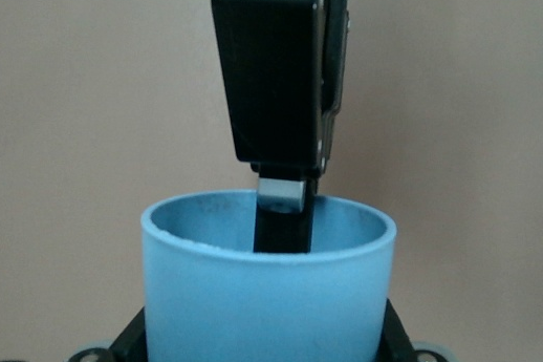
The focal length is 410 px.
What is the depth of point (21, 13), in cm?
49.7
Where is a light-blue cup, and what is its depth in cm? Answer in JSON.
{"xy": [260, 336], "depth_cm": 9.7}
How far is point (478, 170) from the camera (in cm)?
49.1
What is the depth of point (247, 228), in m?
0.158
